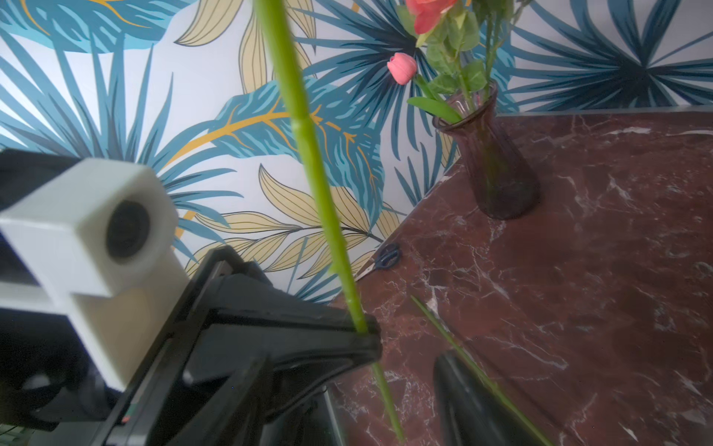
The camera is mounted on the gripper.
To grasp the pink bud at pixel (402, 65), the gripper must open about 1.7 inches.
